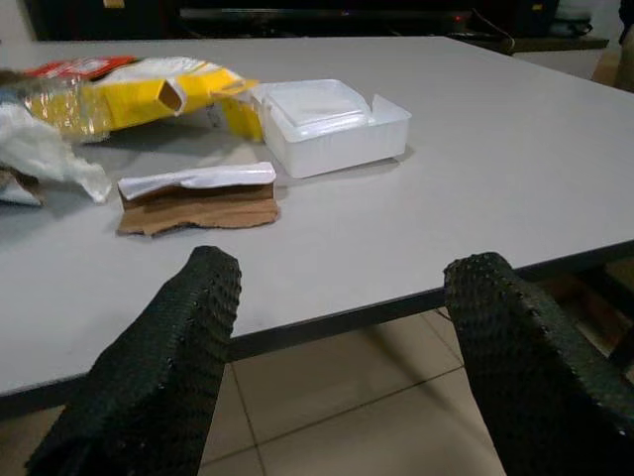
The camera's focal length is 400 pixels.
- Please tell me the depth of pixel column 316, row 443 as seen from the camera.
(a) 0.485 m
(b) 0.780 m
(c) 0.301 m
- (b)
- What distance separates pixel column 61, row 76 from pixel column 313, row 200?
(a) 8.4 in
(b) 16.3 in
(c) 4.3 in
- (a)
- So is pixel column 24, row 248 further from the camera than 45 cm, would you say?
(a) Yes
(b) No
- (b)
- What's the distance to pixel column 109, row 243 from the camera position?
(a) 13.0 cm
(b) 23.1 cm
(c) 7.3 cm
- (b)
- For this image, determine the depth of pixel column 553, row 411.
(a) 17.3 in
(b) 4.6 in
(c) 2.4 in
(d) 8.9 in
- (c)
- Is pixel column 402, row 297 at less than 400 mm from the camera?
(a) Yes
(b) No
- (a)
